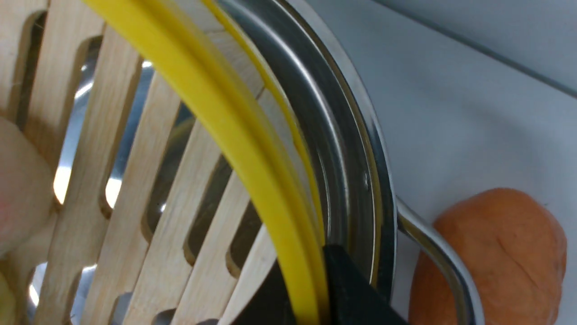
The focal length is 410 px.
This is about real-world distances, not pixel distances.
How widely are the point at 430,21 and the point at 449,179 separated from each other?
8.5cm

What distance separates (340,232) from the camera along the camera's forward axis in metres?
0.15

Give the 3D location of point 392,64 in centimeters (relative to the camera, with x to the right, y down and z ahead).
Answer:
(5.2, -5.7, 22.2)

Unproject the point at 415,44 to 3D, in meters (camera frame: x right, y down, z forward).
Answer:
(0.063, -0.068, 0.220)

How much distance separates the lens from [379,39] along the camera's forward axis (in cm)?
22.4

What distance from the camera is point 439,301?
16.7 centimetres

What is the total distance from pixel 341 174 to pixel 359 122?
0.065 feet

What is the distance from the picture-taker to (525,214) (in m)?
0.17

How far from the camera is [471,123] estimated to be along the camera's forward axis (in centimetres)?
21.3

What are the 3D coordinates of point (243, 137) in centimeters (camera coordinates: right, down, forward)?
(-0.9, -0.6, 7.0)

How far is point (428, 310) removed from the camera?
0.558 feet

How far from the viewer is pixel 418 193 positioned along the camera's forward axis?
8.46 inches

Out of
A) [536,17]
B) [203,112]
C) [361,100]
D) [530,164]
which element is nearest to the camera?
[203,112]

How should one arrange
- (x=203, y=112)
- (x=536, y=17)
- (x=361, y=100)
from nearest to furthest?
(x=203, y=112), (x=361, y=100), (x=536, y=17)

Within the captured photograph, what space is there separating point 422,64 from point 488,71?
3.3 centimetres

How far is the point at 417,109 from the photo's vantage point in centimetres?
21.8

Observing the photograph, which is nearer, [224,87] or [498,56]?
[224,87]

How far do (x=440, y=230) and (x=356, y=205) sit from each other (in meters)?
0.06

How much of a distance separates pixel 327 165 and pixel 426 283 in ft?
0.24

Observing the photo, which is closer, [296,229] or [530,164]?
[296,229]

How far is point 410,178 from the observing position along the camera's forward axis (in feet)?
0.71

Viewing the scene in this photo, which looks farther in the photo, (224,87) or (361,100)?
(361,100)

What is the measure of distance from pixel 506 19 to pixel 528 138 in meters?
0.06
